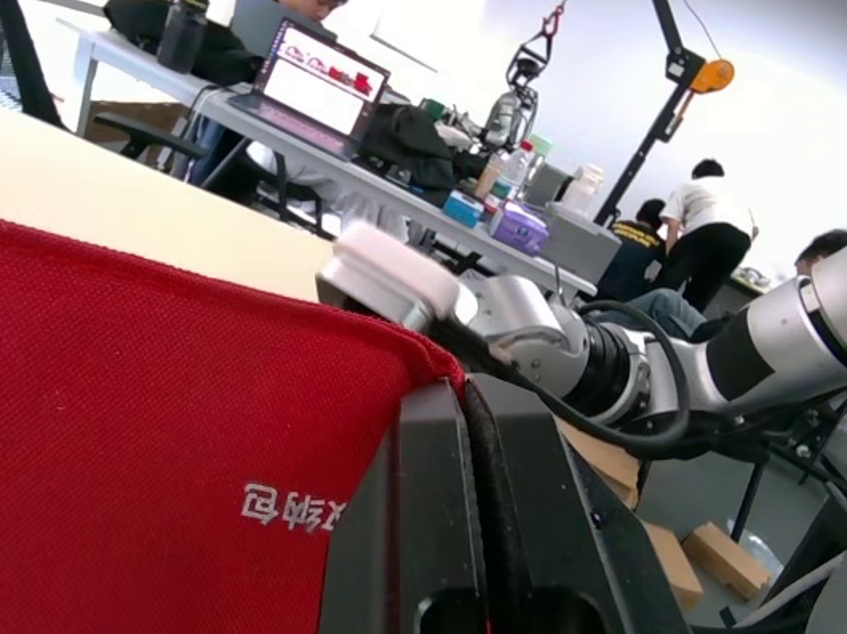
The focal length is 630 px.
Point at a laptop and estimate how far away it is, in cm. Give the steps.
Pixel: (315, 91)
Edge pixels: (264, 64), (371, 117)
Size in pixels = √((371 - 264)² + (117 - 64)²) = 119 px
Real size ≈ 27.2 cm
Distance = focal length × real size / size in pixels = 630 × 27.2 / 119 = 144.0 cm
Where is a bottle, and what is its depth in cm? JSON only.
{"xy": [184, 23], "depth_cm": 128.9}
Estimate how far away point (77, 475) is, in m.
0.10
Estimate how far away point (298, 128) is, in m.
1.36
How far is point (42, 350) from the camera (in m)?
0.10
